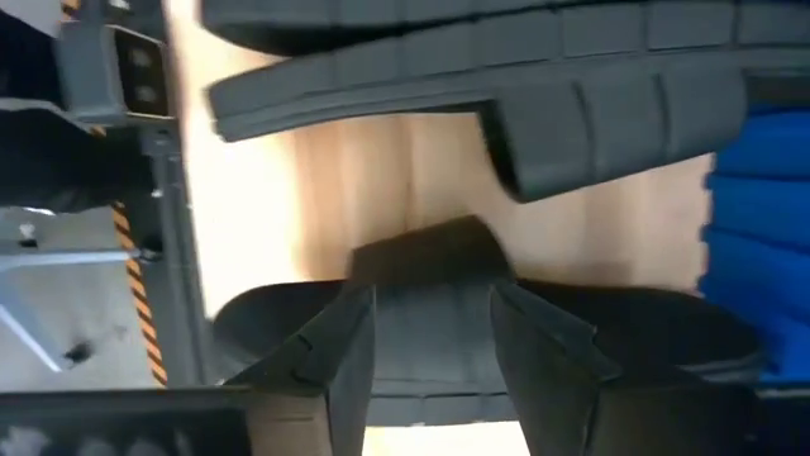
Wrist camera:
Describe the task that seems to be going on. Grasping a dark, padded-looking piece from the table
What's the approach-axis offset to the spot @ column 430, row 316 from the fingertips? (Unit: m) about 0.046 m
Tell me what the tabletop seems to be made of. Light-coloured wood
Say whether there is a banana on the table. No, there isn't
